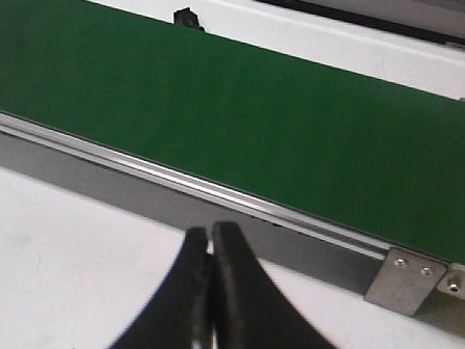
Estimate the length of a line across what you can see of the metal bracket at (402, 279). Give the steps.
Real span ≈ 3.4 cm
Edges: (380, 268), (428, 294)
Apparent span = sqrt((428 - 380)^2 + (294 - 268)^2) = 55 px
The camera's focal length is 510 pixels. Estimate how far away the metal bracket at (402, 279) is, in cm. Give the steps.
Distance from the camera = focal length * real span / apparent span = 510 * 3.4 / 55 = 31.5 cm
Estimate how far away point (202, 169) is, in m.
0.338
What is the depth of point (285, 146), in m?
0.356
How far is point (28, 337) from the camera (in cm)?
32.9
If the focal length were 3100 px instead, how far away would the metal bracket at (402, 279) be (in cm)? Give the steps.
Distance from the camera = focal length * real span / apparent span = 3100 * 3.4 / 55 = 191.6 cm
